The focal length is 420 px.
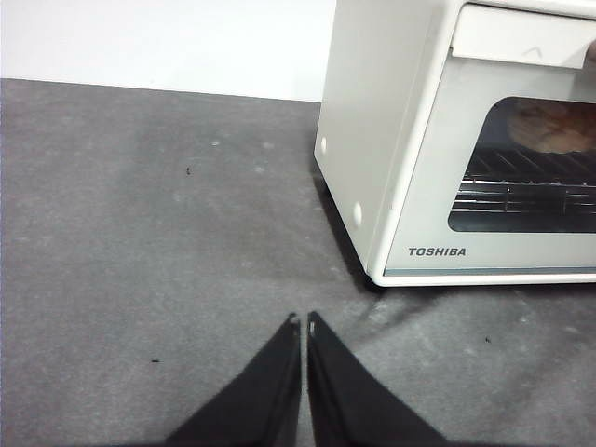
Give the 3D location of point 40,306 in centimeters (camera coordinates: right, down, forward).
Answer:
(-16.7, 5.2, 26.8)

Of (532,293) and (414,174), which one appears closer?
(414,174)

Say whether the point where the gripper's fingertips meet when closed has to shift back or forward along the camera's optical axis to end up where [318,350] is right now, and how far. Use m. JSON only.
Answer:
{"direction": "back", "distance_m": 0.039}

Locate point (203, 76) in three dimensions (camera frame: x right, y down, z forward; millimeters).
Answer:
(-158, -230, 662)

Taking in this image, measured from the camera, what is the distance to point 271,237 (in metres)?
0.36

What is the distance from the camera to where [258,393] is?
78 millimetres

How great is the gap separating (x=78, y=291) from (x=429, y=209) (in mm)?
235

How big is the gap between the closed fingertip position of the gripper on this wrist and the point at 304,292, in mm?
180

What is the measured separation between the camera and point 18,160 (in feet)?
1.39

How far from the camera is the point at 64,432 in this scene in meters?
0.20

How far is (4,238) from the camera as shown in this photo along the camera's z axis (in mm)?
320

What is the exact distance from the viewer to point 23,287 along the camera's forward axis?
280 millimetres

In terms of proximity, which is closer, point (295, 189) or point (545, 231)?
point (545, 231)

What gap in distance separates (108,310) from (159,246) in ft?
0.24

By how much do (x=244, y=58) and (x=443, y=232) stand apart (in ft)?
1.64

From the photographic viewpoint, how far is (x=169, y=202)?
390mm

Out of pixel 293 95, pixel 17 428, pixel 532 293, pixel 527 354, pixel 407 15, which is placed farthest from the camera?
pixel 293 95

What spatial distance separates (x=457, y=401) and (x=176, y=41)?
1.973 ft

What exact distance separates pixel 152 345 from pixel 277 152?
316mm

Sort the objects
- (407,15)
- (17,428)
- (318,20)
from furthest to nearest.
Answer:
1. (318,20)
2. (407,15)
3. (17,428)

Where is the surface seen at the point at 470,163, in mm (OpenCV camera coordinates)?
(98, -36, 252)

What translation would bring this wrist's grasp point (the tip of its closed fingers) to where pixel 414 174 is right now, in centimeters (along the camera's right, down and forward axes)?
(6.3, -5.5, 11.1)

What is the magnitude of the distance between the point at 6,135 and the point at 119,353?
0.35 meters

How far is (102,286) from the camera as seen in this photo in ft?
0.95

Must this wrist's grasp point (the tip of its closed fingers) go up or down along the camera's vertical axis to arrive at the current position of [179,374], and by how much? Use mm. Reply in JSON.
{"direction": "down", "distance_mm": 58}

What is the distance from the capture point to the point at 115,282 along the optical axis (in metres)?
0.29

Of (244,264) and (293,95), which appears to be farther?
(293,95)
